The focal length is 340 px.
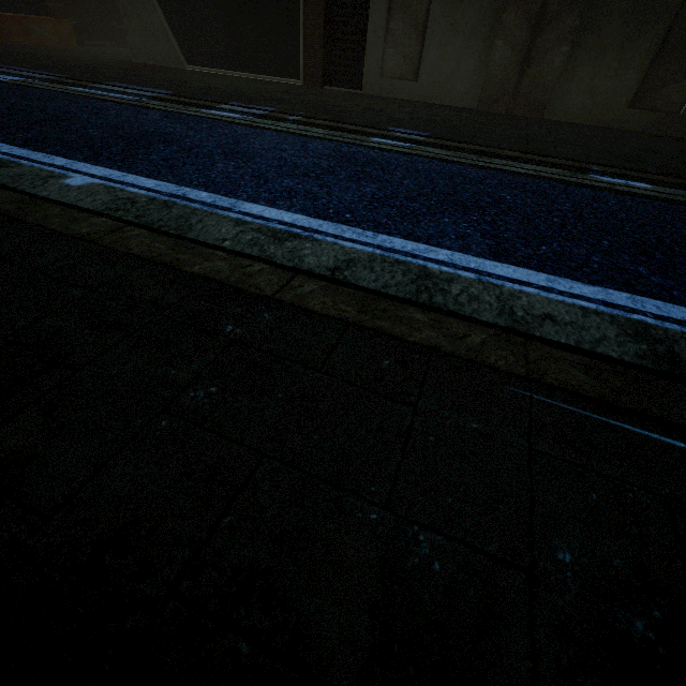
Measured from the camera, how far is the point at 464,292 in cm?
200

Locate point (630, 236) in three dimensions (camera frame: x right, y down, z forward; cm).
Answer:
(242, -90, 289)

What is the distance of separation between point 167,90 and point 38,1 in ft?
45.9

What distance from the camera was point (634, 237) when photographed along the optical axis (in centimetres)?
288

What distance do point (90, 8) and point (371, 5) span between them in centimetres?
1555

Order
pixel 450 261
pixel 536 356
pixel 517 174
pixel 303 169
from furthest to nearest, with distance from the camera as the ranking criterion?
pixel 517 174 → pixel 303 169 → pixel 450 261 → pixel 536 356

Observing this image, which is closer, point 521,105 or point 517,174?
point 517,174

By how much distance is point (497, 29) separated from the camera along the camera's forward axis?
7715mm

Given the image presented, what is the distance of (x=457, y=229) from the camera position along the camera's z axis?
2.70 metres

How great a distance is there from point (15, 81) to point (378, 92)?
26.0ft

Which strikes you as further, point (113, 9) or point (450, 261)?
point (113, 9)

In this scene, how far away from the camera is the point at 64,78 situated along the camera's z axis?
7.27 metres

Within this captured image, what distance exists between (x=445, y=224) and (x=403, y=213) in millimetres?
359

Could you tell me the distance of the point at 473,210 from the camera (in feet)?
10.1

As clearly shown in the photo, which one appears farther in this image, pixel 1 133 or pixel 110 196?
pixel 1 133

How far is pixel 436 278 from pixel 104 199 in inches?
101

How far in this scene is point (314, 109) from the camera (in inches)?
256

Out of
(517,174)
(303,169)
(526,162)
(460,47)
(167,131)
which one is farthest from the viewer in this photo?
(460,47)

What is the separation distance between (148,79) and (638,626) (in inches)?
442

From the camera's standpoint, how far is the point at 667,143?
22.3ft

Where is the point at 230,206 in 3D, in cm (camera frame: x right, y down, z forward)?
(-88, -108, 271)

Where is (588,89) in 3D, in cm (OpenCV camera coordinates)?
(554, -571, 772)

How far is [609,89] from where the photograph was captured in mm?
7605
